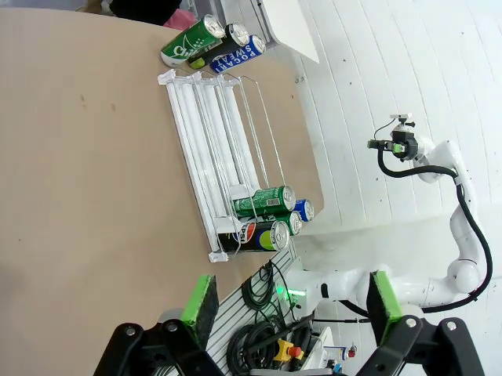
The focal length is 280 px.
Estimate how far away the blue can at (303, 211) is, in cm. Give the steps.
True size ≈ 4.8 cm
Edge pixels: (303, 199), (303, 221)
Apparent size = 221 - 199 = 22 px
Depth = focal length × true size / apparent size = 280 × 4.8 / 22 = 61.1 cm
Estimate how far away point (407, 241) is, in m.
1.684
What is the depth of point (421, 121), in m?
1.445
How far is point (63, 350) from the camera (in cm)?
28.1
